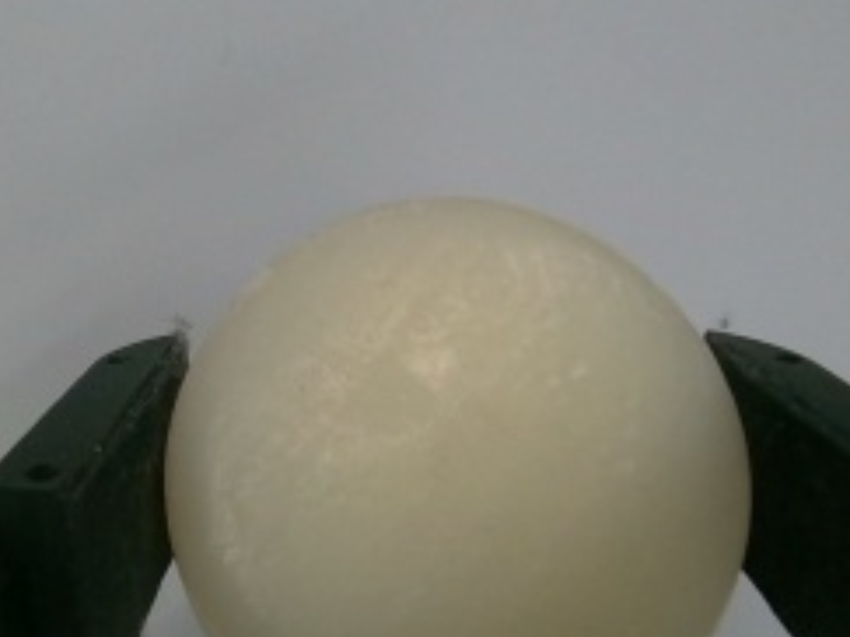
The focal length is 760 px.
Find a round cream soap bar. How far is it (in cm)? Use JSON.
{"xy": [459, 477], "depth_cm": 7.2}
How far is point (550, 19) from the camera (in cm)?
21.8
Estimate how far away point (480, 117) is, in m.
0.202
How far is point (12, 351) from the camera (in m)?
0.172
